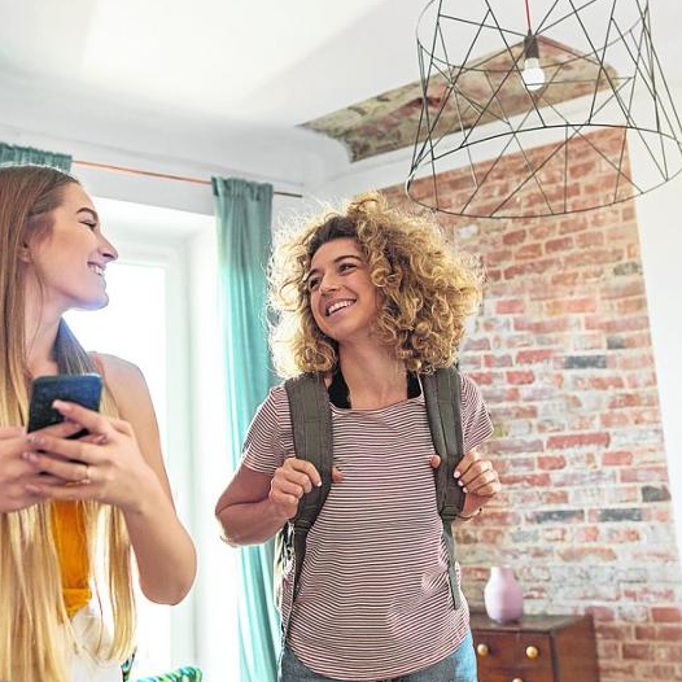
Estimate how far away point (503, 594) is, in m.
3.605
